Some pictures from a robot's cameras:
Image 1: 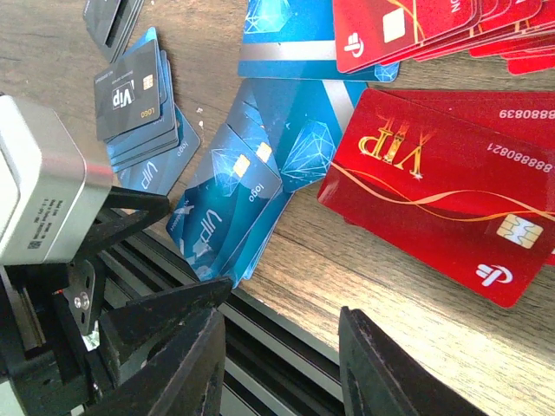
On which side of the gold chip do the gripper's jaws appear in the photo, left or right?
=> Left.
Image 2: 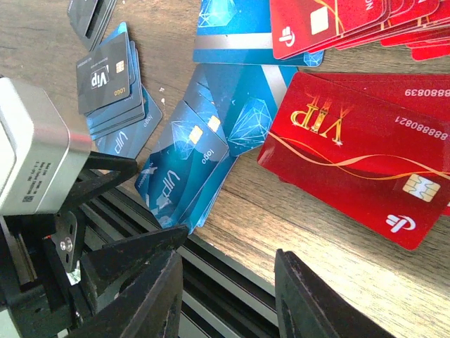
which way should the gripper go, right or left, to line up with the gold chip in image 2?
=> Right.
